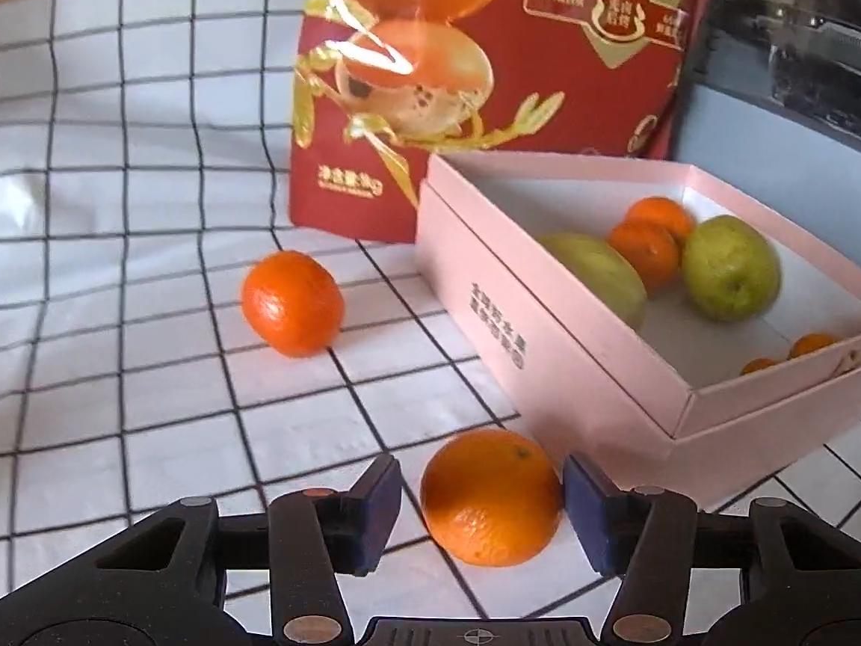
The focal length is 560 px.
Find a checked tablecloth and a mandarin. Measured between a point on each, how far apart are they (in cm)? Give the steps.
Checked tablecloth: at (63, 286), depth ~ 24.4 cm
Mandarin: at (490, 497), depth ~ 12.4 cm
Gap in the image plane ~ 23.7 cm
Depth gap = 24.4 - 12.4 = 12.0 cm
Total distance = sqrt(gap in the image plane**2 + depth gap**2) = sqrt(23.7**2 + 12.0**2) = 26.6 cm
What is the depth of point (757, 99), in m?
0.368
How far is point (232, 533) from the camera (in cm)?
8.5
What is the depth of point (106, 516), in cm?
15.0
